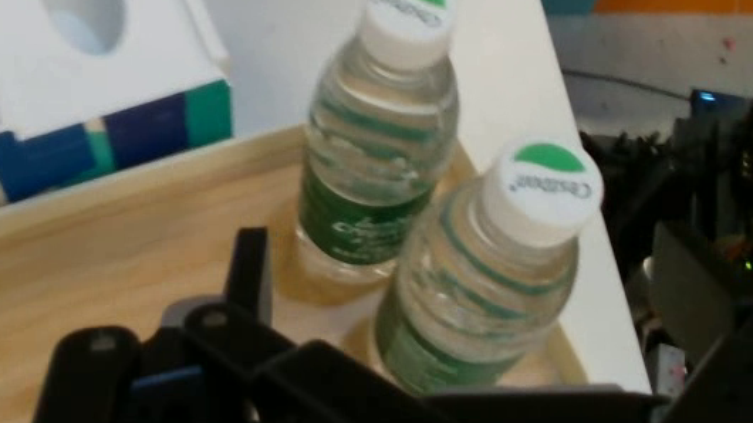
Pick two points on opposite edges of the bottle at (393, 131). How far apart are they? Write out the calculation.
Real size ≈ 5.6 cm
Edges: (309, 113), (452, 145)
Size in pixels = √((452 - 309)² + (145 - 113)²) = 147 px
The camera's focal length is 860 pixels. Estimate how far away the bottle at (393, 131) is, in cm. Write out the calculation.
Depth = focal length · real size / size in pixels = 860 · 5.6 / 147 = 32.8 cm
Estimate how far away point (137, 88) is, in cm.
40.1
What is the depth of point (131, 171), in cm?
43.8
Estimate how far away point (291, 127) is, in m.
0.454
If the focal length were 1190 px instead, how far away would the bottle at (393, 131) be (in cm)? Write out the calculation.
Depth = focal length · real size / size in pixels = 1190 · 5.6 / 147 = 45.3 cm
